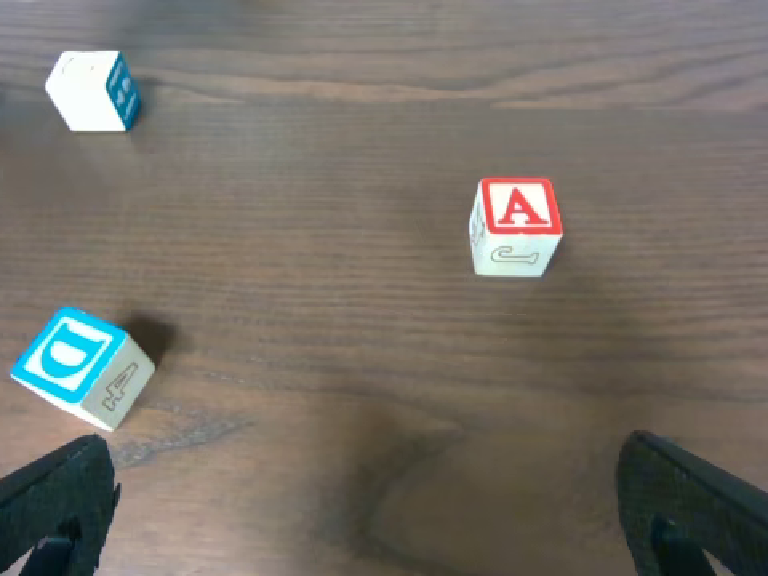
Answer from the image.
Spin the picture half a turn in its own plane. Which side of the block at pixel (85, 368) is the cube at pixel (516, 231) on then, right or left?
1) right
2) left
=> 2)
If you read the image row by row starting at the bottom edge, which of the block at pixel (85, 368) or the cube at pixel (516, 231) comes up first?
1) the block
2) the cube
=> 1)
Should someone who says the cube at pixel (516, 231) appears right of the gripper in the wrist camera view be corrected?
1) no
2) yes
=> 1)
Coming at the block at pixel (85, 368) from the side nearest the gripper: is that from the left or right in the image?
1) right
2) left
=> 1)
